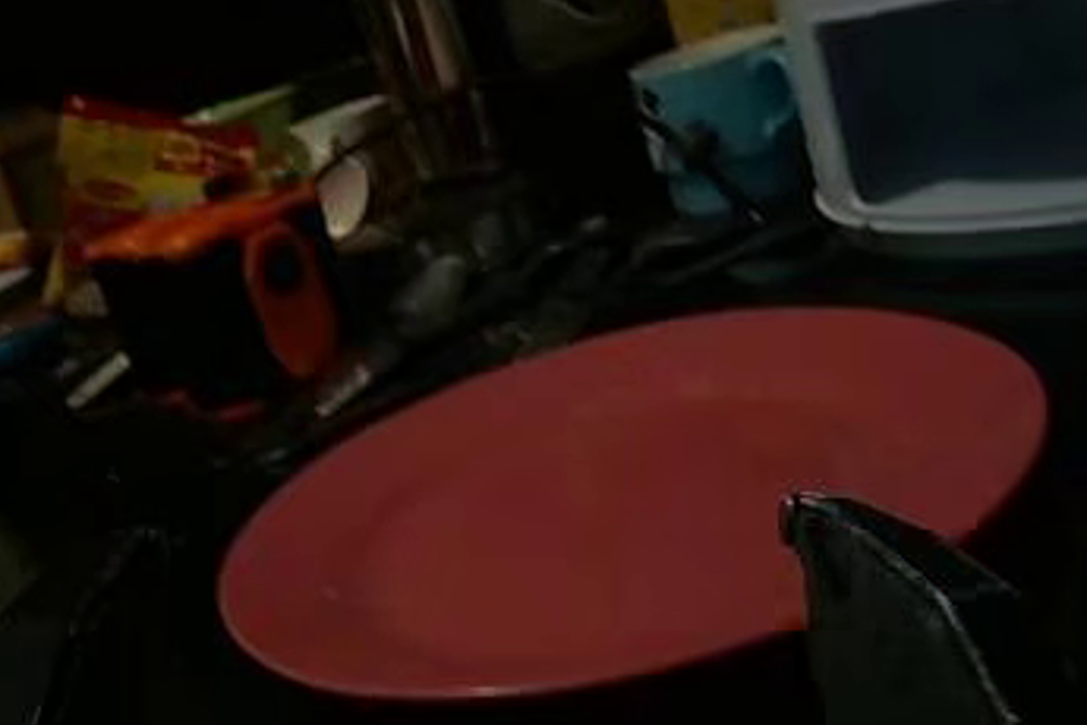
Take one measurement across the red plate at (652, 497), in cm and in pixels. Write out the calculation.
Actual span: about 21.5 cm
Edges: (228, 619), (1039, 387)
Span in pixels = sqrt((1039 - 228)^2 + (619 - 387)^2) = 844 px
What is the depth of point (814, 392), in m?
0.390
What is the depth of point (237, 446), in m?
0.552
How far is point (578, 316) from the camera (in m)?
0.547
